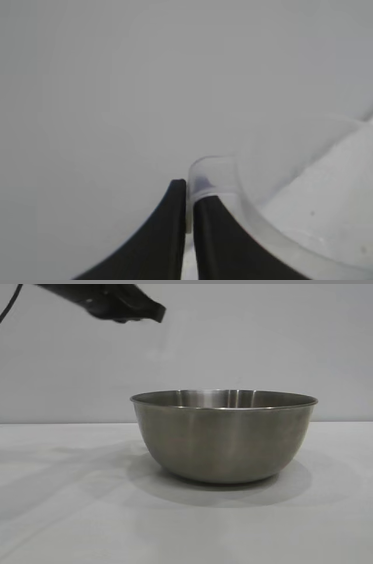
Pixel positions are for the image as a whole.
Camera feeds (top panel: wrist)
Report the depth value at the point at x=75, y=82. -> 346 mm
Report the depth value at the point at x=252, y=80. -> 408 mm
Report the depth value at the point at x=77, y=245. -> 372 mm
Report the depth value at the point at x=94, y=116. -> 352 mm
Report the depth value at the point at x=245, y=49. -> 394 mm
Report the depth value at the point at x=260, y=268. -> 69 mm
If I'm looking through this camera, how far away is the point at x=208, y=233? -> 87 mm
